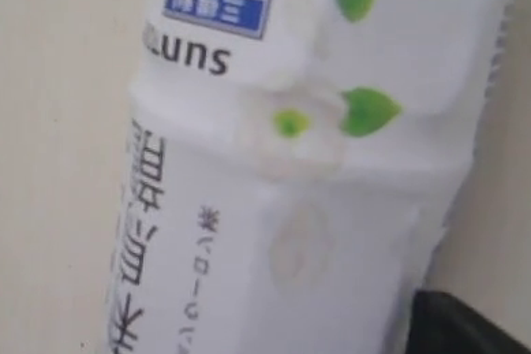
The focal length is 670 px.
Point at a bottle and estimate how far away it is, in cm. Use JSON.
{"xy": [295, 215], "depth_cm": 10.0}
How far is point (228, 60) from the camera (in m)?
0.098
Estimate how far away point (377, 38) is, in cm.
9.3
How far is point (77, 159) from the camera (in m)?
0.213
